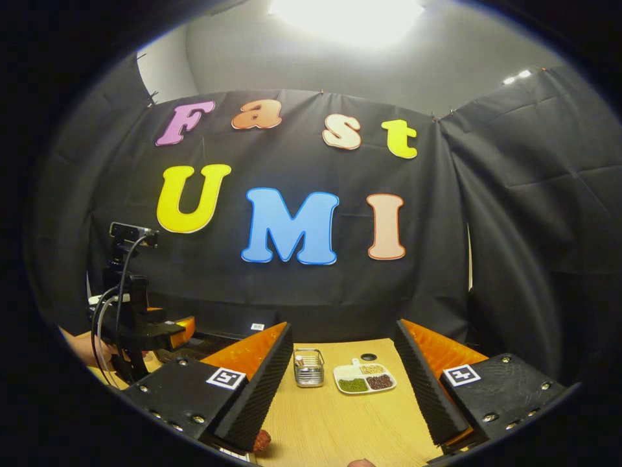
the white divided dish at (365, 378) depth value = 0.402 metres
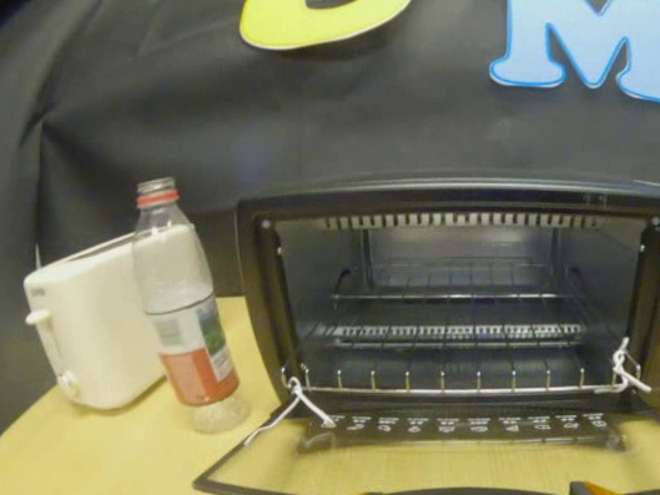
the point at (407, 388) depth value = 0.294 metres
